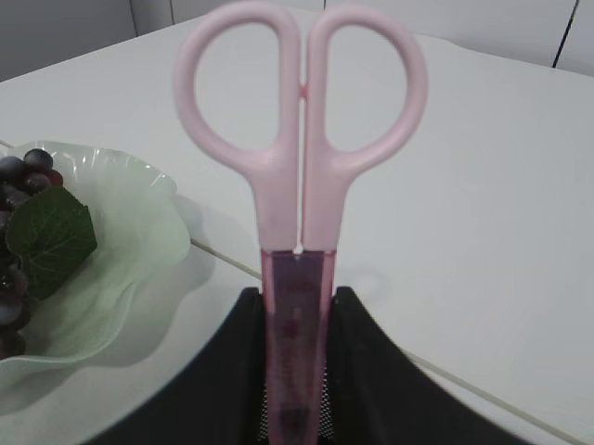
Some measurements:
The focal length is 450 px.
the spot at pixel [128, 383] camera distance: 259 mm
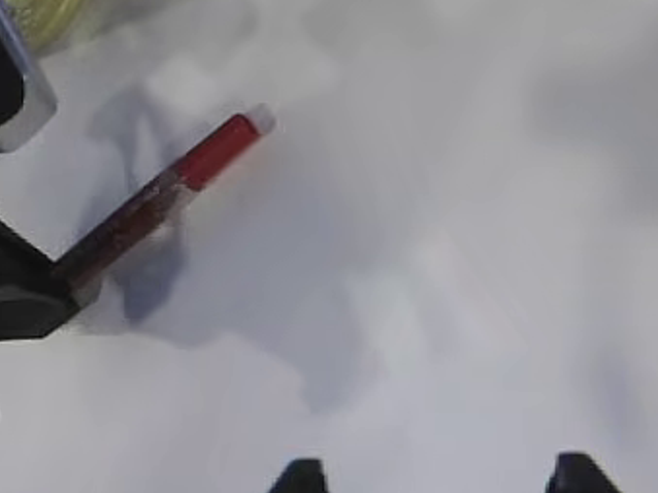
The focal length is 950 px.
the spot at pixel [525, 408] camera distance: 315 mm
